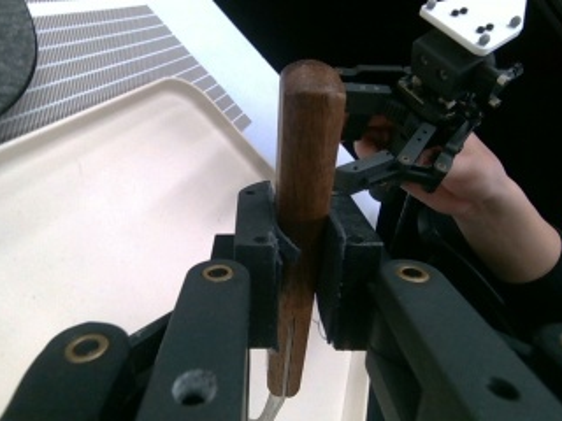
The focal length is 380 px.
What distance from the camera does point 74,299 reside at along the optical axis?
171 millimetres

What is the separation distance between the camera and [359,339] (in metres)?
0.088

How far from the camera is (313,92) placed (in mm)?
76

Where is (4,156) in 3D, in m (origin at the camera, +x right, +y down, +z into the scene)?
(-0.133, -0.026, 0.173)

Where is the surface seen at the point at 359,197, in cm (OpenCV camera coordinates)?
(9.5, -1.6, 47.7)

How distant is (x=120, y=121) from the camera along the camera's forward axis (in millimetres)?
249

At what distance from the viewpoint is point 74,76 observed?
0.808 ft

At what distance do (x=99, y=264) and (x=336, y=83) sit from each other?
0.161m

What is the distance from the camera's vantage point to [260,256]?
8.0cm

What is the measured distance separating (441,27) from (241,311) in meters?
0.251

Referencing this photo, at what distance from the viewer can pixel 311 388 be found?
25.5cm

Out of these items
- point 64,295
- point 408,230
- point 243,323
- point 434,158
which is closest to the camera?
point 243,323

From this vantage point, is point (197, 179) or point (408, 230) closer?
point (197, 179)

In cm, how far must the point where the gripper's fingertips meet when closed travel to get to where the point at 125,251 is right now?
12.9

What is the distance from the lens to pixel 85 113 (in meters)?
0.217

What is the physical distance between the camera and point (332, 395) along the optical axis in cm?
26.6

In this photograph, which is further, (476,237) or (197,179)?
(476,237)

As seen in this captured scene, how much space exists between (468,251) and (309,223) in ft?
1.258

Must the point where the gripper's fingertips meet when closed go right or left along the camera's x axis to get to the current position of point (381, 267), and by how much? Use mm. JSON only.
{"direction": "right", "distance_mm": 19}

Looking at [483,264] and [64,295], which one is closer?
[64,295]

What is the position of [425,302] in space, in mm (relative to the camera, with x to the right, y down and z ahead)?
(25, 16, 67)

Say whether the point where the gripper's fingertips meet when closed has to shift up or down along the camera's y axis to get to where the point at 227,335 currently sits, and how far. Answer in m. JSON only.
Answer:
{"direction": "down", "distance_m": 0.017}

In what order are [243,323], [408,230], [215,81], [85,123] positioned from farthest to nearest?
[408,230]
[215,81]
[85,123]
[243,323]

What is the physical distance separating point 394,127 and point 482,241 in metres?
0.159

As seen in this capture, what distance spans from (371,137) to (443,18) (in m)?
0.102

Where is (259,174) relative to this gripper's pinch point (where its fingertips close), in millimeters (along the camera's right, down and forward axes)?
(-21, -34, 228)

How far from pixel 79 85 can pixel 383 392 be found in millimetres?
260
